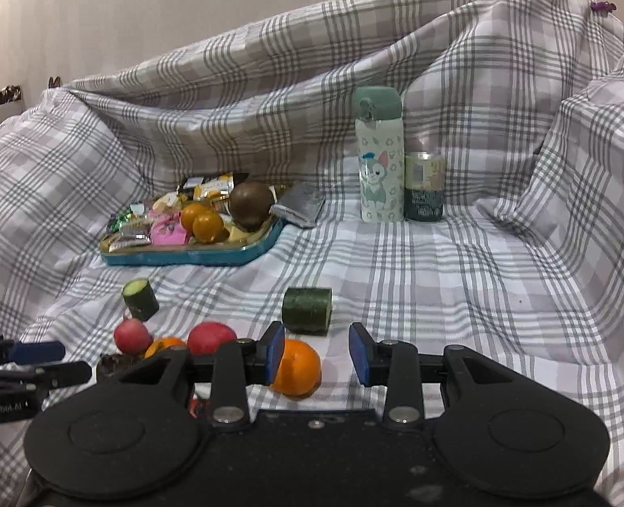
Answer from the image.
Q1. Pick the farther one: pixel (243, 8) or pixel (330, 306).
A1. pixel (243, 8)

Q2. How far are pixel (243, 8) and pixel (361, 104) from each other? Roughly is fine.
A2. 28cm

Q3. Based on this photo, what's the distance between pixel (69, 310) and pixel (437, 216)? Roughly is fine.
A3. 49cm

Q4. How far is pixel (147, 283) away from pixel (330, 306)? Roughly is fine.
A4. 20cm

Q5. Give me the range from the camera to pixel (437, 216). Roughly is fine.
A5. 39cm

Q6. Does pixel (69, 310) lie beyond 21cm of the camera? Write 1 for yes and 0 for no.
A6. 1

